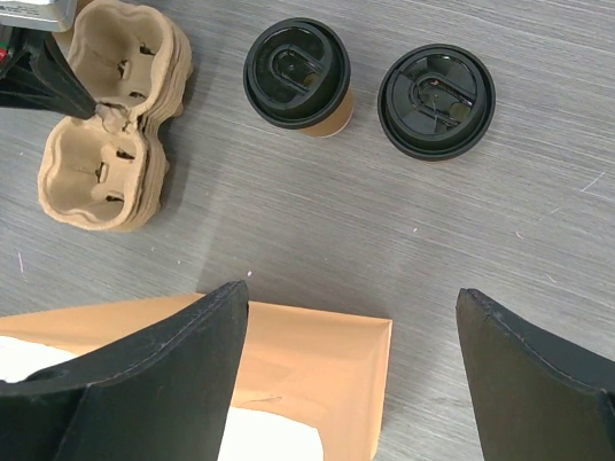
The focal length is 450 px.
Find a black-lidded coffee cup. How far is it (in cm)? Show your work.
Position in the image: (296, 64)
Opposite edges: (298, 18), (298, 130)
Apparent span = 130 − 18 = 112 px
True span ≈ 8.8 cm
Depth = focal length × true span ÷ apparent span = 450 × 8.8 ÷ 112 = 35.4 cm
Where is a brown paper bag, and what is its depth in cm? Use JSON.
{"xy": [322, 384], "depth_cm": 21.1}
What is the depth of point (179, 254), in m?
0.476
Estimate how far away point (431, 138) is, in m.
0.332
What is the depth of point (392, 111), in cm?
33.9
